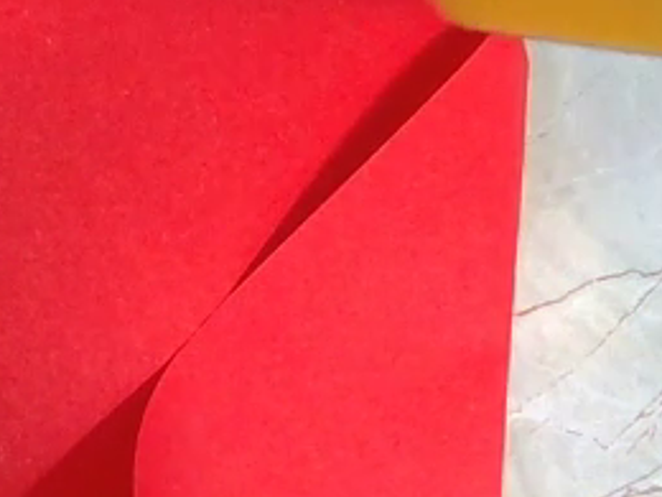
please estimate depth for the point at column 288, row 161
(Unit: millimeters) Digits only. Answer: 102
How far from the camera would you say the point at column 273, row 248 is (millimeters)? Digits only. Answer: 101
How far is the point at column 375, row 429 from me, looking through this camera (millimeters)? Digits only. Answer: 106
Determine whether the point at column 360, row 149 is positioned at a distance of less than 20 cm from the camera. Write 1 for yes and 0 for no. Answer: 1
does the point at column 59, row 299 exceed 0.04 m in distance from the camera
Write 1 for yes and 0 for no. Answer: 1
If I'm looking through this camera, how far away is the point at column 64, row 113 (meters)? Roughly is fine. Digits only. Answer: 0.09
